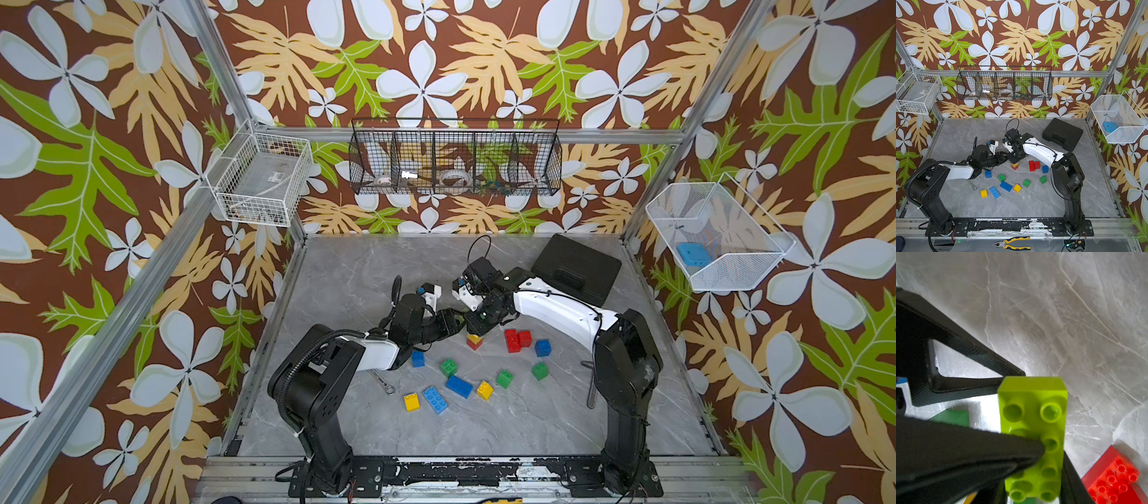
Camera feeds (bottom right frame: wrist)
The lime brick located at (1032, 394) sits 5 centimetres from the gripper's fingertips.
